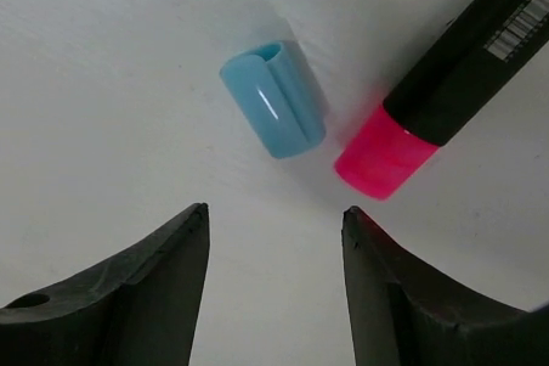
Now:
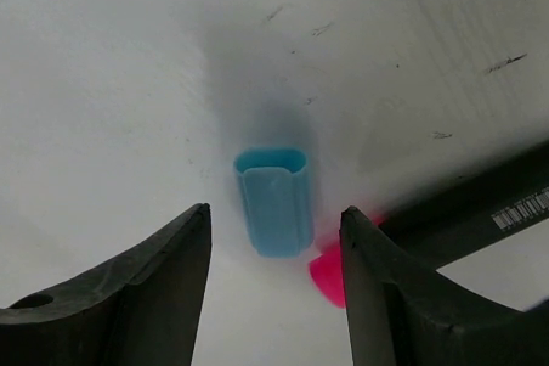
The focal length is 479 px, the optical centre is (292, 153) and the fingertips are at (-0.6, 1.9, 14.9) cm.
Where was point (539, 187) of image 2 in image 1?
out of view
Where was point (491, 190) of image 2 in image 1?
[476, 20]
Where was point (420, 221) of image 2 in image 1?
[418, 80]
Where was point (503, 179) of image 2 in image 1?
[485, 4]
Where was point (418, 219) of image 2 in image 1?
[415, 79]
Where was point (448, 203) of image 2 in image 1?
[440, 51]
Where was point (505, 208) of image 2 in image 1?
[496, 33]
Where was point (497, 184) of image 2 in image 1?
[480, 11]
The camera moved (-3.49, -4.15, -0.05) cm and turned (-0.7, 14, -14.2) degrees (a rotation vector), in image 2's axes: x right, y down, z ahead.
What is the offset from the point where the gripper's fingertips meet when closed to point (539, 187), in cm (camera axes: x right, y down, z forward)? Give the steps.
In image 1: out of view, so can't triangulate
Estimated depth ≈ 14.2 cm
Right of the camera = (x − centre x) × depth / focal length = (539 − 292) × 14.2 / 479 = 7.3 cm
Down from the camera = (y − centre y) × depth / focal length = (187 − 153) × 14.2 / 479 = 1.0 cm
Offset = (right, down, depth) − fingertips = (7.3, 1.0, 14.2) − (-0.6, 1.9, 14.9) = (7.9, -0.9, -0.7) cm
Between the fingers? no
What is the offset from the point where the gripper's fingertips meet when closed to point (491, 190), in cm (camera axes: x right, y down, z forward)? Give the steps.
In image 1: (476, 20)
Lens distortion: small
Corrected for the turn = (476, 20) rotated by (0.7, -14, 14.2) degrees = (378, 55)
Parallax in y = 55 − 190 = -135 px
Pixels from centre = 55 − 153 = -98 px
Depth = (focal length × move down − pixels from centre × move ahead) / parallax = (479 × (-4.15) − (-98) × (-0.05)) / (-135) = (-1987.85 − 4.9) / (-135) = -1992.75 / (-135) = 14.8 cm
Right of the camera = (x − centre x) × depth / focal length = (491 − 292) × 14.8 / 479 = 6.1 cm
Down from the camera = (y − centre y) × depth / focal length = (190 − 153) × 14.8 / 479 = 1.1 cm
Offset = (right, down, depth) − fingertips = (6.1, 1.1, 14.8) − (-0.6, 1.9, 14.9) = (6.7, -0.8, -0.1) cm
Between the fingers? no
